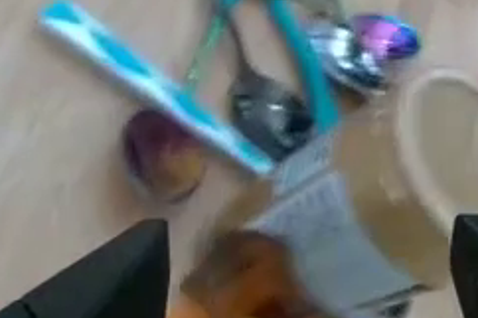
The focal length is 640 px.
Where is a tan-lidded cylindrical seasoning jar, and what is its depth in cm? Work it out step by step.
Pixel: (425, 159)
Edges: (333, 130), (437, 286)
Size in pixels = sqrt((437 - 333)^2 + (286 - 130)^2) = 187 px
Physical size: about 5.1 cm
Depth = focal length * physical size / size in pixels = 640 * 5.1 / 187 = 17.5 cm
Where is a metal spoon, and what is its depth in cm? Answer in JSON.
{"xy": [271, 117], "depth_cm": 27.7}
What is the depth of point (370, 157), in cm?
16.9
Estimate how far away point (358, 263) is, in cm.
17.7
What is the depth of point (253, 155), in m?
0.26
